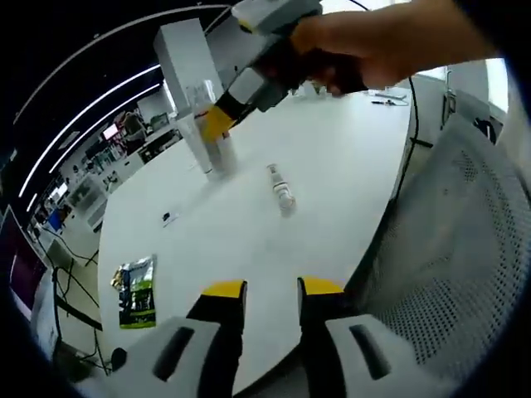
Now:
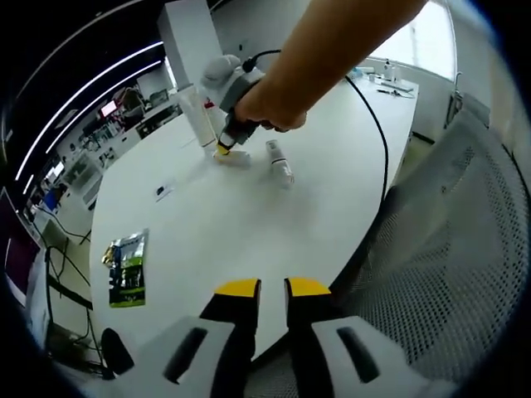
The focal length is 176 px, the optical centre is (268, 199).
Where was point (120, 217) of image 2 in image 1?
[128, 242]
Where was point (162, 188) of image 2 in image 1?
[168, 214]
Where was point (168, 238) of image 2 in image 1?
[177, 263]
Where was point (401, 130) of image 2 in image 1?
[397, 140]
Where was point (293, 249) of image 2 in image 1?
[297, 269]
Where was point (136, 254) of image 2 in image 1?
[145, 278]
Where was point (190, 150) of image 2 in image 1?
[193, 176]
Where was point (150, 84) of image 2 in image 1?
[150, 107]
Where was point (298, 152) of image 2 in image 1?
[298, 174]
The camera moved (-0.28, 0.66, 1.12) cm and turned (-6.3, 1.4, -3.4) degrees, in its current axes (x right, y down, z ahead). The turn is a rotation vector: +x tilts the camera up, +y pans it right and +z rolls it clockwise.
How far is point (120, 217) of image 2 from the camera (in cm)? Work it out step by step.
In image 1: (128, 242)
Lens distortion: too large to triangulate
Estimated depth ≈ 34.3 cm
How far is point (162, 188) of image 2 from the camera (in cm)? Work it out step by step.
In image 1: (168, 214)
Lens distortion: too large to triangulate
Estimated depth ≈ 37.0 cm
